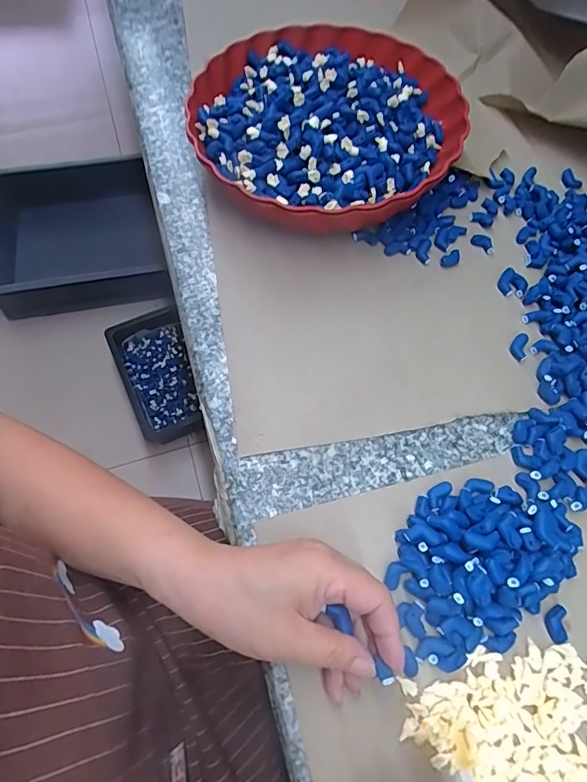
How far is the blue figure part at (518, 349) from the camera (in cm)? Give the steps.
Opposite edges: (521, 332), (517, 361)
True span ~ 2.3 cm
Span in the image = sqrt((521 - 517)**2 + (361 - 332)**2) = 29 px
Focal length ~ 480 px
Distance from the camera = focal length * true span / span in the image = 480 * 2.3 / 29 = 38.1 cm
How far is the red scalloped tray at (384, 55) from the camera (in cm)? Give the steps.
Opposite edges: (185, 128), (468, 128)
True span ~ 26.1 cm
Span in the image = 468 - 185 = 283 px
Distance from the camera = focal length * true span / span in the image = 480 * 26.1 / 283 = 44.3 cm
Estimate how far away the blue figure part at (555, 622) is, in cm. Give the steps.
Opposite edges: (555, 604), (558, 645)
True span ~ 2.5 cm
Span in the image = sqrt((558 - 555)**2 + (645 - 604)**2) = 41 px
Distance from the camera = focal length * true span / span in the image = 480 * 2.5 / 41 = 29.3 cm
